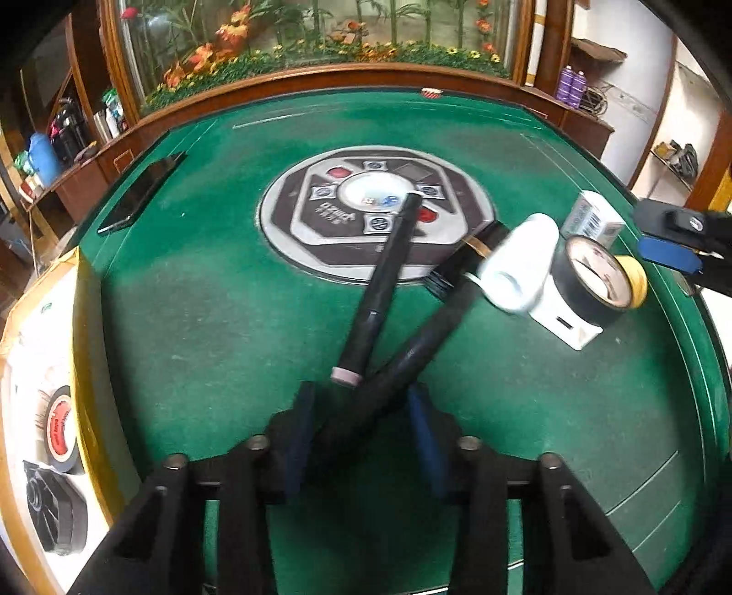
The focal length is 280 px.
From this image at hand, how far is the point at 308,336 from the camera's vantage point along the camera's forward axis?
14.4cm

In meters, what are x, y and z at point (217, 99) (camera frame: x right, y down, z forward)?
(-0.587, -0.882, 0.773)

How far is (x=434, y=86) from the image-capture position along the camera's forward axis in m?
0.843

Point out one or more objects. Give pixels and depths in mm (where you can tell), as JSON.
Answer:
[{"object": "yellow roll", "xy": [635, 279]}, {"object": "dark phone", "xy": [141, 192], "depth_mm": 240}, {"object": "black tape roll", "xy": [590, 279], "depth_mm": 113}, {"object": "red-and-black tape roll", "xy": [58, 427]}, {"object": "round grey panel", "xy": [320, 229], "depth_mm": 187}, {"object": "pale end cap", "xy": [347, 375], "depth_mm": 121}]

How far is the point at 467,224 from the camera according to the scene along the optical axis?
0.187m

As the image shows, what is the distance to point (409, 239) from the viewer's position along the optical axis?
16.8 cm

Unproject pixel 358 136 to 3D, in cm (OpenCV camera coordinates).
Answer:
(-0.3, -20.8, 27.8)

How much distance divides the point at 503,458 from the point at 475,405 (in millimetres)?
51

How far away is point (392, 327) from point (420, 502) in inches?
3.44

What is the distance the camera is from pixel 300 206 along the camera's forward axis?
0.202 m

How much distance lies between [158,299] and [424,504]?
0.667 ft

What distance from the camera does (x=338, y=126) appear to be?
0.301m

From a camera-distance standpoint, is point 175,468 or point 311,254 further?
point 311,254

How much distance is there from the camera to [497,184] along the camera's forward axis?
0.225 metres

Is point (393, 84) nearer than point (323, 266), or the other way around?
point (323, 266)

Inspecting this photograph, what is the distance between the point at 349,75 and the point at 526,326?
3.788ft

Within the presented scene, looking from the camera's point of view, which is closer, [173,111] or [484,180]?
[484,180]

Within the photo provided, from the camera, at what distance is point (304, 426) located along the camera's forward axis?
92 millimetres
